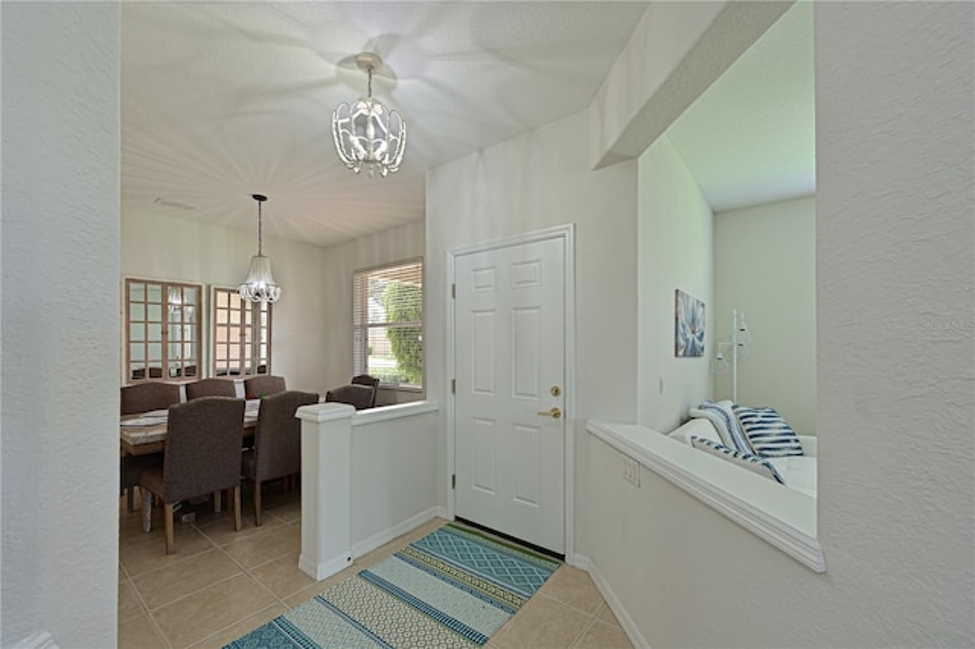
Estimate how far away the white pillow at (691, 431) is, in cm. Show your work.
Edges: (668, 434), (718, 432)
True span ~ 33.9 cm
Apparent span = sqrt((718 - 668)**2 + (434 - 432)**2) = 50 px
Focal length ~ 410 px
Distance from the camera = focal length * true span / apparent span = 410 * 33.9 / 50 = 278.0 cm
